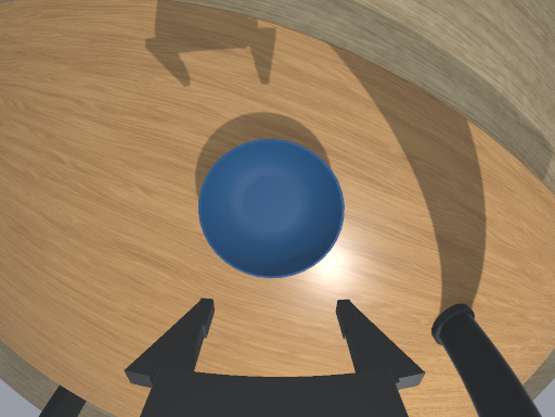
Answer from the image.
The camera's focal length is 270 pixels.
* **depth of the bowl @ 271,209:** 34 centimetres
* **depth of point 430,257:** 36 centimetres
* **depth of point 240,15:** 27 centimetres
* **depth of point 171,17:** 27 centimetres
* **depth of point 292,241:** 34 centimetres
